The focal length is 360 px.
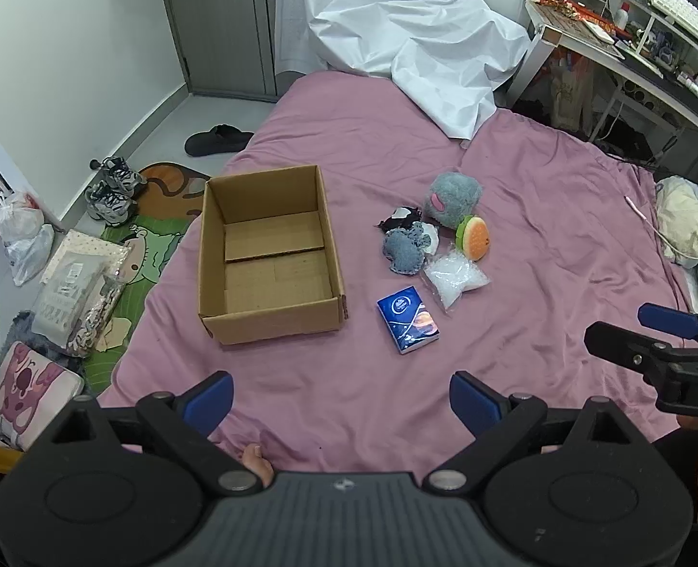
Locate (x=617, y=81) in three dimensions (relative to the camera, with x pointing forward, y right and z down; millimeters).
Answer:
(736, 829, -625)

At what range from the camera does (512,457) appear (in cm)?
6.9

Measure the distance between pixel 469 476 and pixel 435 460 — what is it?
0.353 metres

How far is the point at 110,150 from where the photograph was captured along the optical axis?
1180 millimetres

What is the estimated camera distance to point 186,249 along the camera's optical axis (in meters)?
0.493

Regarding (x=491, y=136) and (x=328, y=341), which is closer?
(x=328, y=341)

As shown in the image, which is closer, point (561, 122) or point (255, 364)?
point (255, 364)

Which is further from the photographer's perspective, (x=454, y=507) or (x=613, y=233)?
(x=613, y=233)

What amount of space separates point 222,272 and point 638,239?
75.3 cm

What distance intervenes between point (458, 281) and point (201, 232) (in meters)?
0.324

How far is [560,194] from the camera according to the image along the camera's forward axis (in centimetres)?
56.1

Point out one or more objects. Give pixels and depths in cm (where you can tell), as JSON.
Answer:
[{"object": "burger plush", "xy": [475, 238], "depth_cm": 46.1}, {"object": "clear plastic bag", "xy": [455, 276]}, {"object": "pillow", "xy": [689, 228]}, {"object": "crumpled white sheet", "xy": [419, 40], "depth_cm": 71.0}, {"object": "blue tissue pack", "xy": [408, 320], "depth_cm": 42.9}, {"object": "grey fluffy plush", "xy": [453, 197], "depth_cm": 45.2}]

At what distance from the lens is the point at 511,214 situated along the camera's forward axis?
536 millimetres

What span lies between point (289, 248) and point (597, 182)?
0.631m

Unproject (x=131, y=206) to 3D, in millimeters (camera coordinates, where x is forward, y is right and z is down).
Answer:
(1073, -758, -275)

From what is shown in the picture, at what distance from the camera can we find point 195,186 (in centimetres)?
118.0

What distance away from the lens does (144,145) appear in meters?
1.322

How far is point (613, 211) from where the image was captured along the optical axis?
56.6cm
